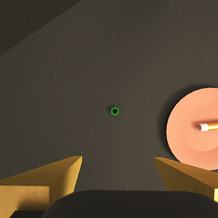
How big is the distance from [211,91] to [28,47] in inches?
18.10

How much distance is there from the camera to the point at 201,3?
1.135ft

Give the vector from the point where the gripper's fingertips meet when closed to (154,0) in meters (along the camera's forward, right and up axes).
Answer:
(0.218, 0.101, 0.304)

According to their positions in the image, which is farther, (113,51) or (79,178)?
(79,178)

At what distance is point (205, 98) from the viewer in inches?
14.03

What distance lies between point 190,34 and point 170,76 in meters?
0.112

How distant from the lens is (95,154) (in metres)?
0.379

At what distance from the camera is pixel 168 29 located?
0.351 metres

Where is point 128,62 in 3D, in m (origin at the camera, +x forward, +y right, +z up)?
(0.358, 0.048, 0.115)

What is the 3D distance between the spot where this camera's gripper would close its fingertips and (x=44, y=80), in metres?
0.311

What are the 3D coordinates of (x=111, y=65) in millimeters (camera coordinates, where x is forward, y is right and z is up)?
(358, 5, 109)

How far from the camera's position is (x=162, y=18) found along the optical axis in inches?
13.73

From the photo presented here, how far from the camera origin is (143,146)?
378mm

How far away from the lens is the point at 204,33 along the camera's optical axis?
0.353 meters

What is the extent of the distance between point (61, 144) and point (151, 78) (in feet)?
0.948

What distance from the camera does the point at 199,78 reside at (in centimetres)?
36.2

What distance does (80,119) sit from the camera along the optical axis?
0.370m

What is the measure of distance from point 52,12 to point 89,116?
986mm

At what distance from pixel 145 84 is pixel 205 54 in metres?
0.164

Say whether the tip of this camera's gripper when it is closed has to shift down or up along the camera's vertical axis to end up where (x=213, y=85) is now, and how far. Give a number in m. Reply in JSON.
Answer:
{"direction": "up", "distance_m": 0.104}

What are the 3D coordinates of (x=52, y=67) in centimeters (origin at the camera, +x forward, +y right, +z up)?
(35.8, -14.1, 10.2)

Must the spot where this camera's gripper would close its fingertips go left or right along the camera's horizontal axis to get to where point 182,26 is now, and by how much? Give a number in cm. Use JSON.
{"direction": "right", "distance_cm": 17.2}

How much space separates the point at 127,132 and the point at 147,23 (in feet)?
0.905

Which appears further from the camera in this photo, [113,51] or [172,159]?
[172,159]
